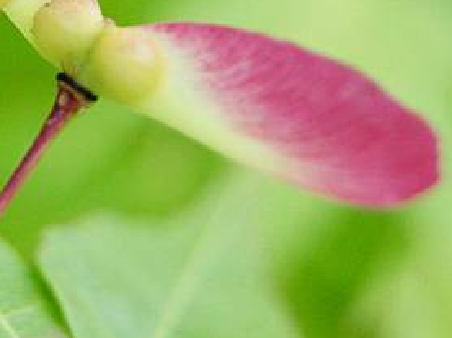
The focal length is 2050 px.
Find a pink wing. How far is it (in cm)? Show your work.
Pixel: (291, 115)
Edges: (147, 30), (438, 177)
Span in pixels = sqrt((438 - 147)^2 + (177 - 30)^2) = 326 px
Physical span: about 1.3 cm
Depth = focal length * physical span / span in pixels = 2050 * 1.3 / 326 = 8.2 cm
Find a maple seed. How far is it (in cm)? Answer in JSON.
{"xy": [124, 64], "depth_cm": 8.6}
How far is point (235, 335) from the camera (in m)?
0.118
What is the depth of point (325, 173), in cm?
8.5
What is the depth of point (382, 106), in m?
0.082
